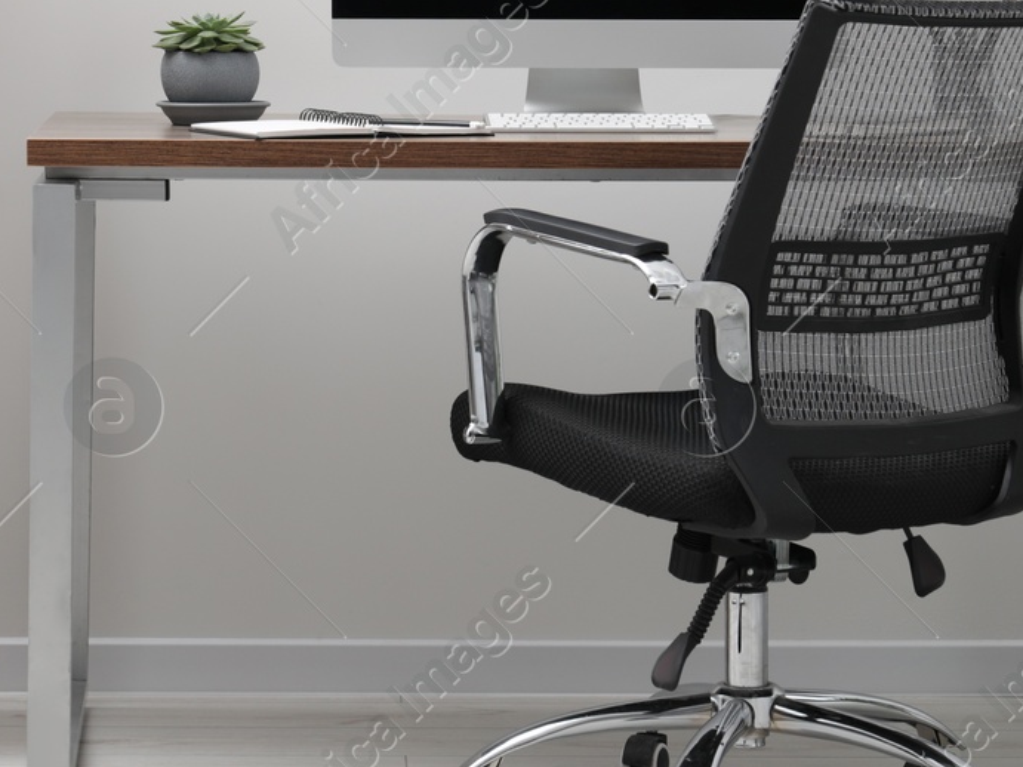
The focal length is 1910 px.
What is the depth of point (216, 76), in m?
2.723
